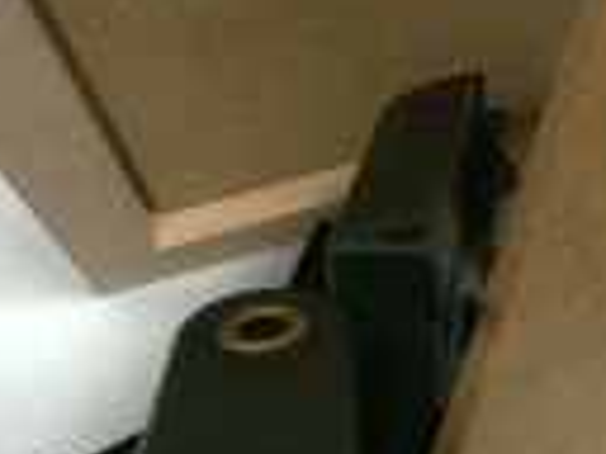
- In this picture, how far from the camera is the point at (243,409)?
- 64 millimetres.
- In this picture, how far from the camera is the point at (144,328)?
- 135 millimetres.
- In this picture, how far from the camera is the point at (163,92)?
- 110 millimetres.
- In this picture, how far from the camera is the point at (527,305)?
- 65 millimetres.
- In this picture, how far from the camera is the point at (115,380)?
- 132 millimetres.
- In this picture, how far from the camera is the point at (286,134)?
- 121 millimetres.
